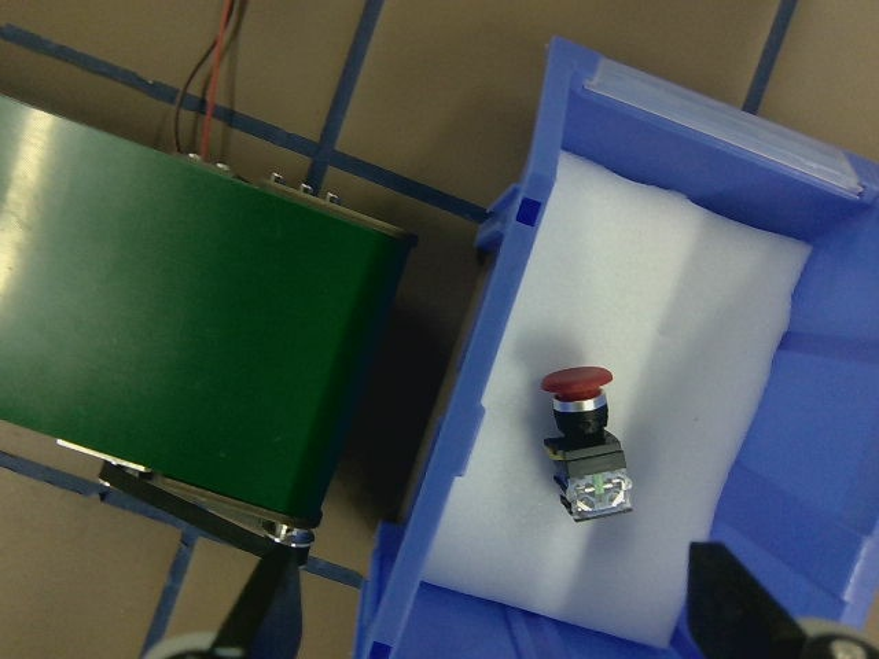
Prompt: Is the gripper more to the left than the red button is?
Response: yes

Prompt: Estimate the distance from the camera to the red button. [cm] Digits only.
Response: 33.5

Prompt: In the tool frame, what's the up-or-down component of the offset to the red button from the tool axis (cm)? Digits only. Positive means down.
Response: -1.0

